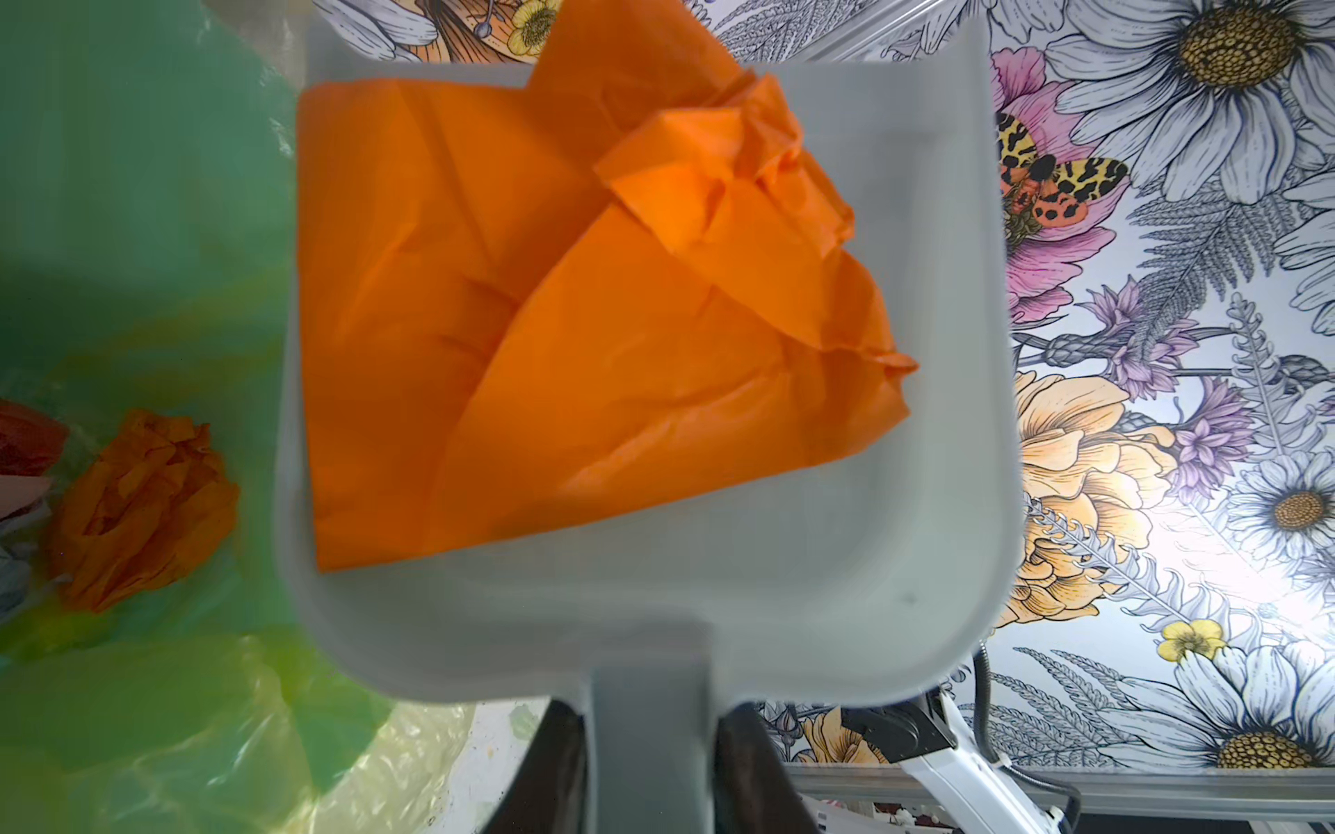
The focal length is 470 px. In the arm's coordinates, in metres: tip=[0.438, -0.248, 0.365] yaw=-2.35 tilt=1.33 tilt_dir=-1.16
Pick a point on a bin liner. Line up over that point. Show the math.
Bin liner: at (108, 216)
Where the gripper would land: (380, 710)
Gap right in the image: about -0.118 m
Gap up in the image: about 0.155 m
Image right, in the arm's axes = (cos(yaw), sin(yaw)) = (cos(-2.35), sin(-2.35)) = (-0.703, -0.711)
Image up, in the arm's axes = (-sin(yaw), cos(yaw)) = (0.711, -0.703)
Move = gap right * image right + gap up * image up = -0.118 * (-0.703, -0.711) + 0.155 * (0.711, -0.703) = (0.193, -0.025) m
New position = tip + move = (0.438, -0.248) + (0.193, -0.025) = (0.631, -0.273) m
Distance to move = sqrt(0.193^2 + (-0.025)^2) = 0.195 m
Already lined up (within 0.02 m)? 0.195 >= 0.02, so no
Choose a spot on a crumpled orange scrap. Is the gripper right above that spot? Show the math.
Crumpled orange scrap: at (144, 506)
Where the gripper would land: (380, 710)
Gap right in the image: about -0.045 m
Gap up in the image: about 0.090 m
Image right, in the arm's axes = (cos(yaw), sin(yaw)) = (cos(-2.35), sin(-2.35)) = (-0.703, -0.711)
Image up, in the arm's axes = (-sin(yaw), cos(yaw)) = (0.711, -0.703)
Move = gap right * image right + gap up * image up = -0.045 * (-0.703, -0.711) + 0.090 * (0.711, -0.703) = (0.096, -0.031) m
New position = tip + move = (0.438, -0.248) + (0.096, -0.031) = (0.534, -0.279) m
Distance to move = sqrt(0.096^2 + (-0.031)^2) = 0.101 m
Lined up (within 0.02 m)? 0.101 >= 0.02, so no
